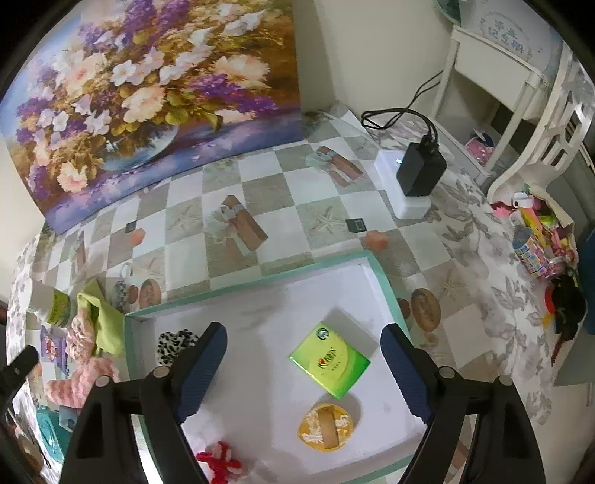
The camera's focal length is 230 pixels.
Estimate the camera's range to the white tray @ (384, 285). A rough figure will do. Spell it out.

nine inches

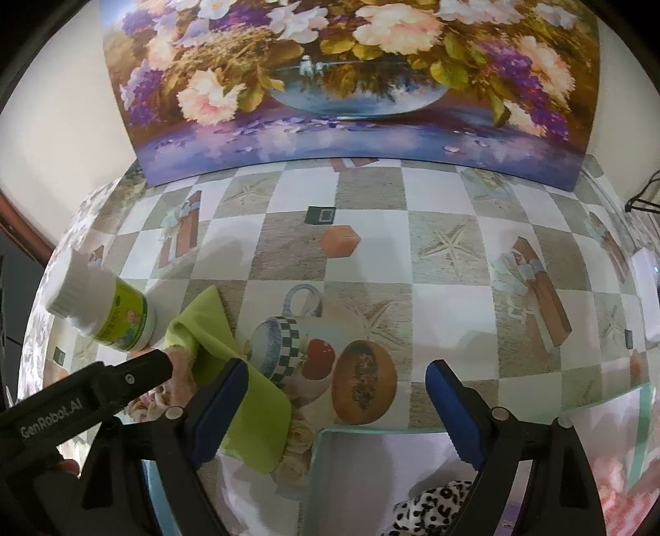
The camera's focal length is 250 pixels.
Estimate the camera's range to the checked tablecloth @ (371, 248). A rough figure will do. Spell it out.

seven inches

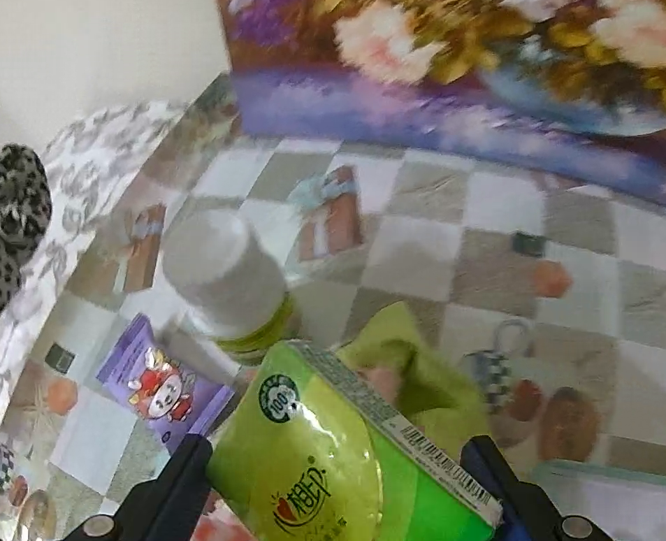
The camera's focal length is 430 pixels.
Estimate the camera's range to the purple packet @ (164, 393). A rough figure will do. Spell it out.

ten inches

